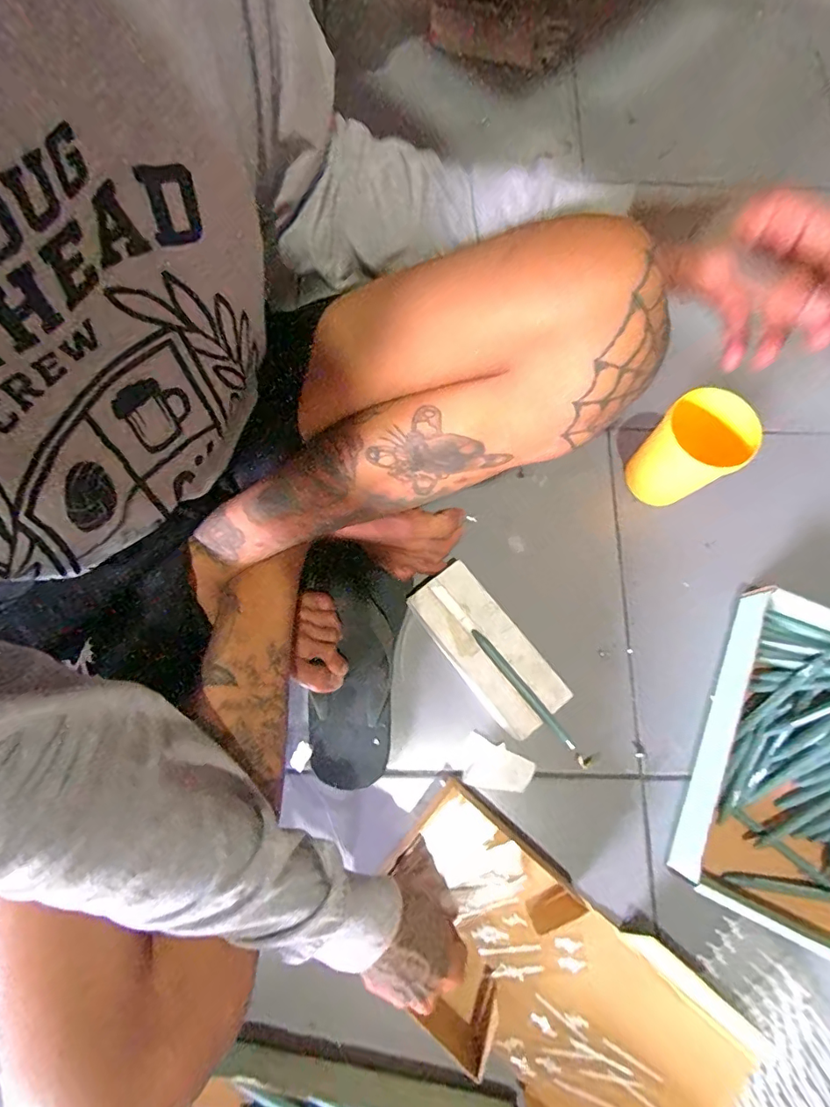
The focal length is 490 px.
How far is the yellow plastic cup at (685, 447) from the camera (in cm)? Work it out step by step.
Edges: (624, 478), (755, 411)
Physical span ≈ 16.3 cm
Span in the image = sqrt((755 - 624)^2 + (478 - 411)^2) = 147 px
Distance from the camera = focal length * physical span / span in the image = 490 * 16.3 / 147 = 54.3 cm
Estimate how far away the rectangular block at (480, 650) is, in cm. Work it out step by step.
Edges: (427, 581), (545, 722)
Physical span ≈ 19.7 cm
Span in the image = sqrt((545 - 427)^2 + (722 - 581)^2) = 184 px
Distance from the camera = focal length * physical span / span in the image = 490 * 19.7 / 184 = 52.5 cm
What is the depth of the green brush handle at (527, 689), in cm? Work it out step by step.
Edges: (473, 629), (579, 757)
Physical span ≈ 16.7 cm
Span in the image = sqrt((579 - 473)^2 + (757 - 629)^2) = 166 px
Distance from the camera = focal length * physical span / span in the image = 490 * 16.7 / 166 = 49.3 cm
